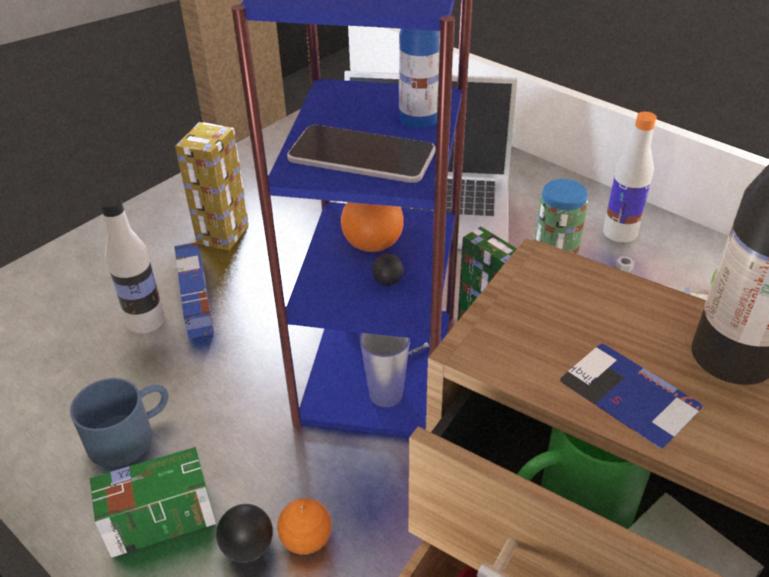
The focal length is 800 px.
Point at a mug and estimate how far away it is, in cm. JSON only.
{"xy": [110, 411], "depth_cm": 110.6}
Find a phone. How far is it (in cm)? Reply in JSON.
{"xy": [363, 153], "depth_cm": 87.1}
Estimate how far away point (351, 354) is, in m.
1.188
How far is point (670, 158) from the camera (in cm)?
140.5
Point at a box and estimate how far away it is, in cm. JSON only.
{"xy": [213, 185], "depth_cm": 130.3}
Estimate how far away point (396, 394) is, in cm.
109.6
